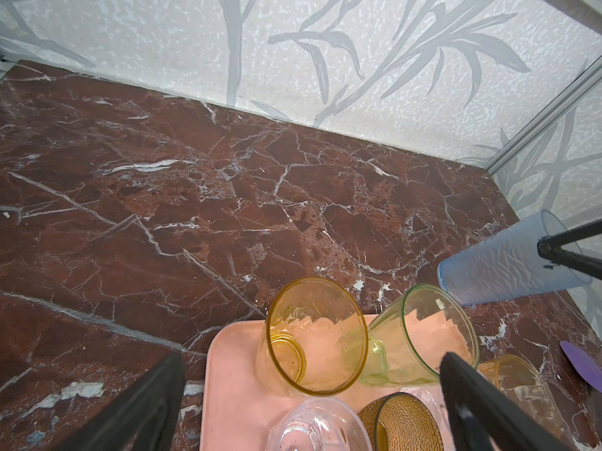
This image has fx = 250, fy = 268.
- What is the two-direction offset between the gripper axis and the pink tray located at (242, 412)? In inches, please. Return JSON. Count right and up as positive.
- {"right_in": -2.9, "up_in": -7.8}
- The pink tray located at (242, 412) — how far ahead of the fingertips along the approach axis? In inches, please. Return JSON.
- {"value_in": 3.7}
